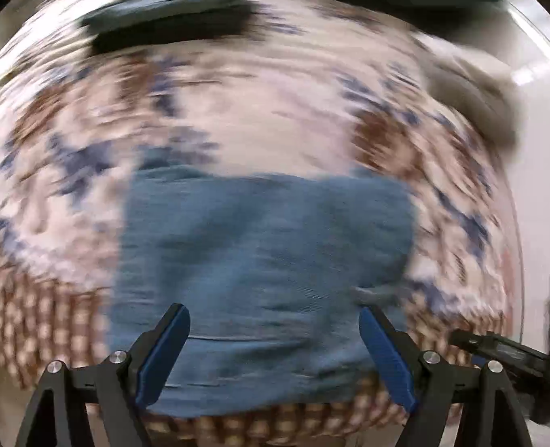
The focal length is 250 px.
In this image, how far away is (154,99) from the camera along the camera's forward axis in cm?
28.7

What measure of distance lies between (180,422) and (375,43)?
2.391 ft

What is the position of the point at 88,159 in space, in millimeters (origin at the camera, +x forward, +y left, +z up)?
(249, 243, 88)

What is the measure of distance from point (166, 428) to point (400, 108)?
1.816ft

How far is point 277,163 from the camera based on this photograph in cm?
28.5

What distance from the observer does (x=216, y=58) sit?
32.6 centimetres

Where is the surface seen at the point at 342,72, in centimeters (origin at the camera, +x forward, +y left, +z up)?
(36.0, -11.6, 26.2)

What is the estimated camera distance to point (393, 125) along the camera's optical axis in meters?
0.342

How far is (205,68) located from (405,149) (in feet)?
1.081

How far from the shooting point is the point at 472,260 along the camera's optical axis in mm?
297

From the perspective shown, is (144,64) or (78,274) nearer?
(78,274)

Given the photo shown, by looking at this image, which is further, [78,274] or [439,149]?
[439,149]

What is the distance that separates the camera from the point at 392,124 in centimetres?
34.2

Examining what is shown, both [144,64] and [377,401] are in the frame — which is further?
[144,64]

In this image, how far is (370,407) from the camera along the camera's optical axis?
0.198m

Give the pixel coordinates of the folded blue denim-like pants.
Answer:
[263,287]

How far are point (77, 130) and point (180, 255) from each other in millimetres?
266

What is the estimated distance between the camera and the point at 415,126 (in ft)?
1.163
